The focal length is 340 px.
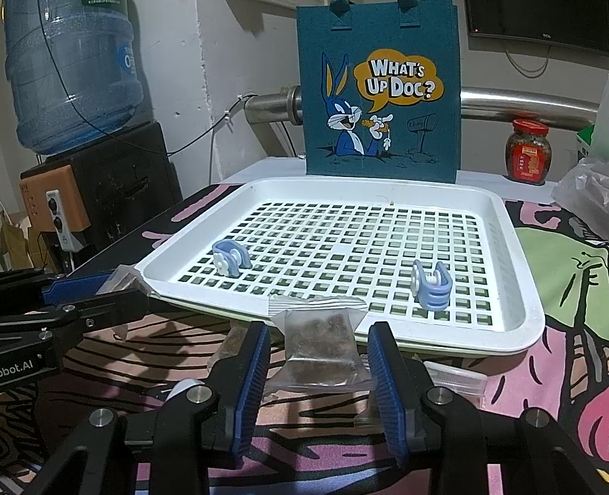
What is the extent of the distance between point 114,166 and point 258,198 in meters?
0.267

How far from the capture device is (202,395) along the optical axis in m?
0.078

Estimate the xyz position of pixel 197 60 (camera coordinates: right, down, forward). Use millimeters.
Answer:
(-198, -339, 523)

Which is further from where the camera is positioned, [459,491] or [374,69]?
[374,69]

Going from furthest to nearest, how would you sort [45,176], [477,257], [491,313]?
[45,176] > [477,257] > [491,313]

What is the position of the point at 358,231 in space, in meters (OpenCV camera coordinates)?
(0.054, -0.016, 0.337)

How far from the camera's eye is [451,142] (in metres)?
0.451

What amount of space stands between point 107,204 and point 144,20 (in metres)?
0.393

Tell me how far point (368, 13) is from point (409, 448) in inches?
21.68

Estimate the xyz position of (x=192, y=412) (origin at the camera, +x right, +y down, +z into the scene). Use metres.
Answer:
(-0.028, 0.040, 0.072)

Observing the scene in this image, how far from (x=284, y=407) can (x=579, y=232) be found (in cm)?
37.2

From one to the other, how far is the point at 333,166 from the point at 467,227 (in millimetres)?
285

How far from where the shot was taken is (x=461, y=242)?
296mm

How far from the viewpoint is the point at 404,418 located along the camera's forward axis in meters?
0.072

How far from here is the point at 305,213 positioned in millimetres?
387

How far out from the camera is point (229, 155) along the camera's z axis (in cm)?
64.2

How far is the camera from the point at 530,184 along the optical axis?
453 mm

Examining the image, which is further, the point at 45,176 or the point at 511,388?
the point at 45,176

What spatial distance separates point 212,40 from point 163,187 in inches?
11.75

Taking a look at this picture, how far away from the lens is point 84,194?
1.405 feet

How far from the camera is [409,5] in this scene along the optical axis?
0.386 meters

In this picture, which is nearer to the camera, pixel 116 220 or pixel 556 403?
pixel 556 403

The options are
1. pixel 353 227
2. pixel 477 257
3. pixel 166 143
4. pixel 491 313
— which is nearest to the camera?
pixel 491 313
